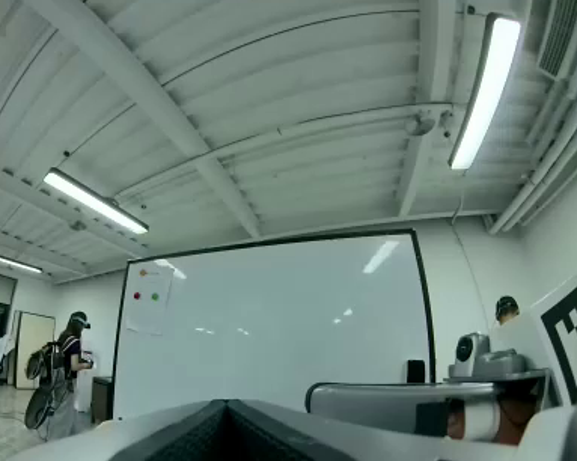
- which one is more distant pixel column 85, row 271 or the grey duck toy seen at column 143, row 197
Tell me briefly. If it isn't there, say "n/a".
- n/a
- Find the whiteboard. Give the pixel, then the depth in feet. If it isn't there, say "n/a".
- column 268, row 329, 2.3 feet
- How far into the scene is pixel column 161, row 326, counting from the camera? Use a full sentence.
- The picture puts pixel column 161, row 326 at a depth of 2.4 feet.
